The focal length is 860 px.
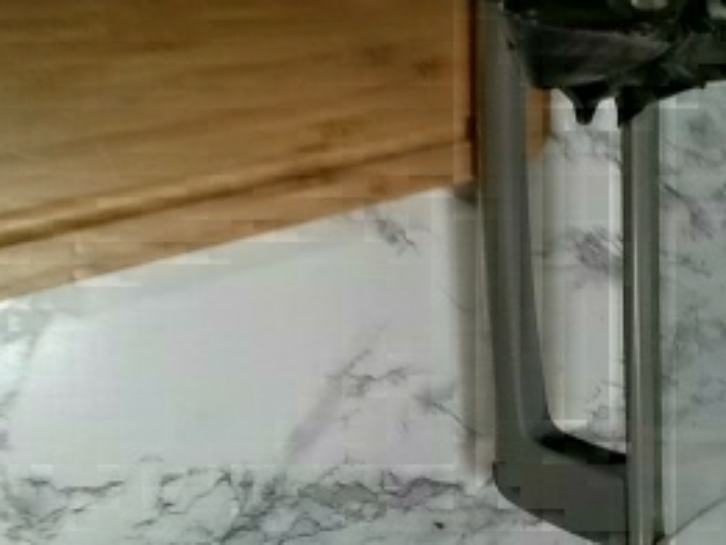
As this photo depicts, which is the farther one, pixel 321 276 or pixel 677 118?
pixel 677 118

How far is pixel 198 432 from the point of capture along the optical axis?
29.8 centimetres

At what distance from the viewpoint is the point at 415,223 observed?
328 mm

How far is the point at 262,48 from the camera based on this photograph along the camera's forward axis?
11.08 inches

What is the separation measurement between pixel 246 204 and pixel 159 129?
0.113 ft

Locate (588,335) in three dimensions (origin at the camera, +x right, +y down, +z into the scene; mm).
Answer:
(98, 27, 366)

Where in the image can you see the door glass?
(713, 279)

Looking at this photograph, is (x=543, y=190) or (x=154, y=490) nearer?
(x=154, y=490)

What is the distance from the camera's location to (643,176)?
27.0 centimetres

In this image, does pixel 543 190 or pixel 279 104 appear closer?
pixel 279 104

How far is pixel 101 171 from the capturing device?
264 millimetres

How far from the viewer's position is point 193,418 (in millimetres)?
297

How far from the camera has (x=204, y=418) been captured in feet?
0.978

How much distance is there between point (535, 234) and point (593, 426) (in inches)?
3.54

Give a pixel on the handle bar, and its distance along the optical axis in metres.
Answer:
[507, 293], 0.303 metres

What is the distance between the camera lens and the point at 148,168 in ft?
0.884

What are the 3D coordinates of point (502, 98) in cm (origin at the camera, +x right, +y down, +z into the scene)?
(4.9, -6.2, 30.1)

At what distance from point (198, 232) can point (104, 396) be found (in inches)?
2.39

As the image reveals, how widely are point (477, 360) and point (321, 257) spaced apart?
0.079 metres
